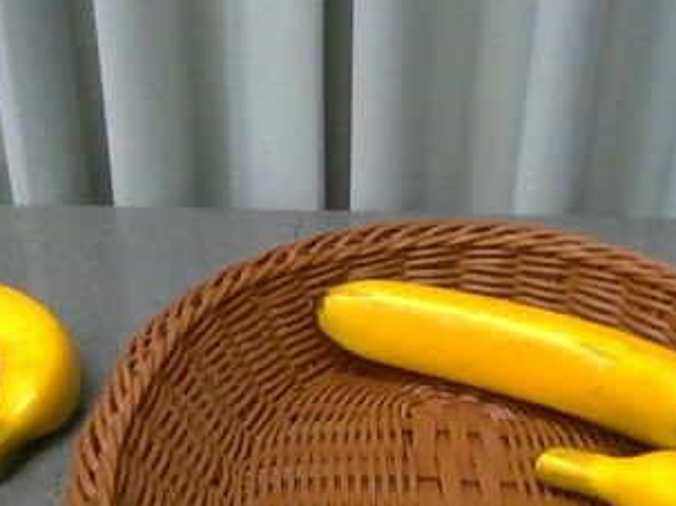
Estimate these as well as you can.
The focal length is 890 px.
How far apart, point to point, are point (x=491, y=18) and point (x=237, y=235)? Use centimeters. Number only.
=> 22.7
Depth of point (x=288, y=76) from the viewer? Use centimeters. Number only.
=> 62.7
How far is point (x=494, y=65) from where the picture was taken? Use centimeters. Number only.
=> 64.5
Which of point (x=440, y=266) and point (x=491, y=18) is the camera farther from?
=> point (x=491, y=18)
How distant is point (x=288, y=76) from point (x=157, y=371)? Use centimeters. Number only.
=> 34.8
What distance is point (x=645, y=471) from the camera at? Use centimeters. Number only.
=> 31.7
